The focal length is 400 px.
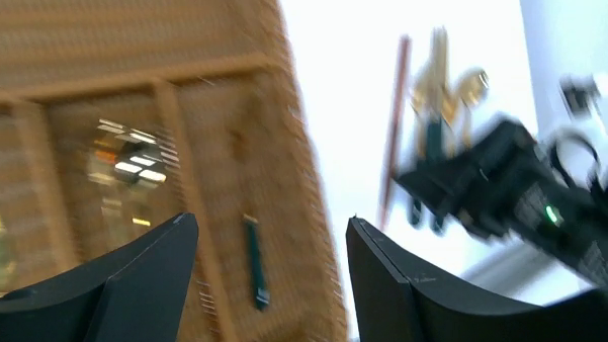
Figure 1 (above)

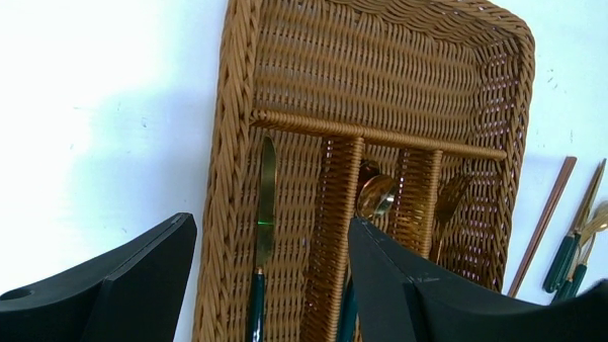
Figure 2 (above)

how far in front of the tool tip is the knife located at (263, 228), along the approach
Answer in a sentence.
Along where the gripper points, the separation between its tips and the knife located at (263, 228) is 94 mm.
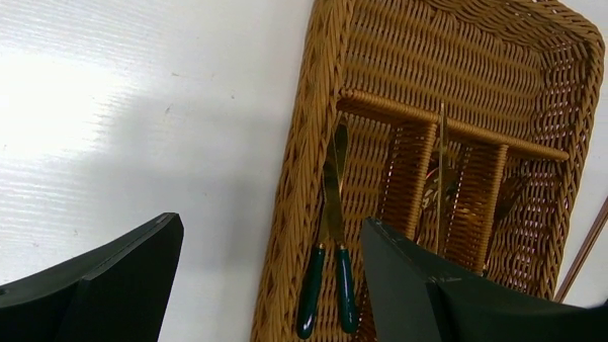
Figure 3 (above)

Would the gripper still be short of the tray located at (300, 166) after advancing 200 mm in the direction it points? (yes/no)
no
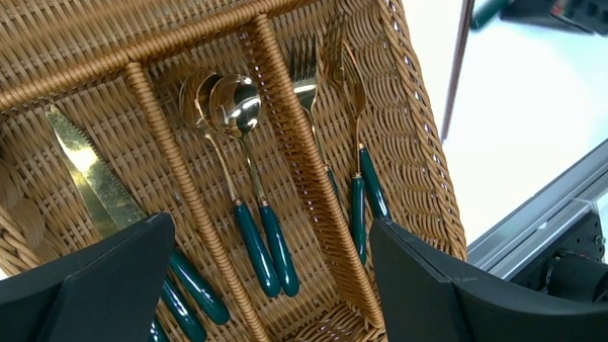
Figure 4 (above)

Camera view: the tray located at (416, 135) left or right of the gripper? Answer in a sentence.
From the hand's current position, the tray located at (416, 135) is to the right.
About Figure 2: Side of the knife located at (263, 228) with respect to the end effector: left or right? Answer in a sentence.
Relative to the gripper, the knife located at (263, 228) is on the left.
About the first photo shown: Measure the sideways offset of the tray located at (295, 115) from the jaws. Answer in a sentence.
To be in line with the tray located at (295, 115), the fingertips should slide 13 mm right.
